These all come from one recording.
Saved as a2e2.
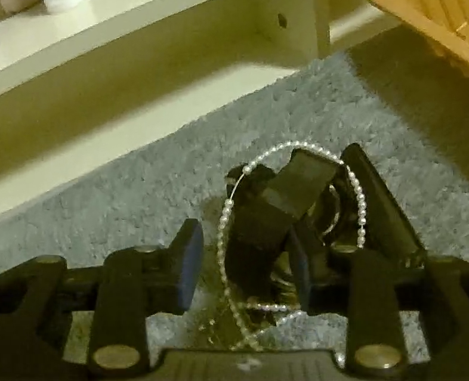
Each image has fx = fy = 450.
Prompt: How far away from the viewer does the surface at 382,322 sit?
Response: The camera is 7.3 cm from the surface at 382,322.

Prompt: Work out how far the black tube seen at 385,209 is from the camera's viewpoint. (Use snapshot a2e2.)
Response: Estimated at 19.9 cm.

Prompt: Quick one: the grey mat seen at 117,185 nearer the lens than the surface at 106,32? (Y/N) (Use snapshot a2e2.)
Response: N

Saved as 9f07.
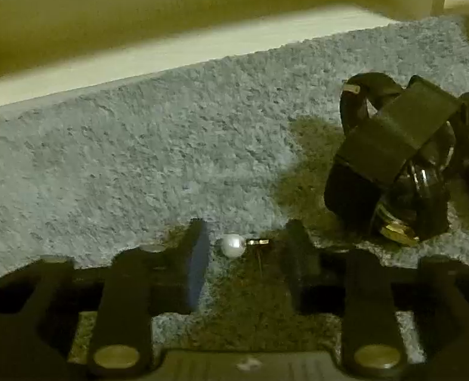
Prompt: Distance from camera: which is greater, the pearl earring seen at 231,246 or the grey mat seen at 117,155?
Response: The grey mat, by depth.

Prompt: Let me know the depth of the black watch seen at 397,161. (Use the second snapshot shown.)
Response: The camera is 14.5 cm from the black watch seen at 397,161.

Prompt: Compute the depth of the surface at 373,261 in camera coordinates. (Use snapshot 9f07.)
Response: 9.8 cm.

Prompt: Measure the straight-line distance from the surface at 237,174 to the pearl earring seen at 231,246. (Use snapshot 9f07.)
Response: Roughly 4.2 cm in a straight line.

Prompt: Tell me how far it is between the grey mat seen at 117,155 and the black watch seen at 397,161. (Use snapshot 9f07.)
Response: ~13.0 cm

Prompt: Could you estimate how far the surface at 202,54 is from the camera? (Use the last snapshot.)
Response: That's 27.7 cm.

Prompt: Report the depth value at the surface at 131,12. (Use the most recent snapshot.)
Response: I'd estimate 30.5 cm.

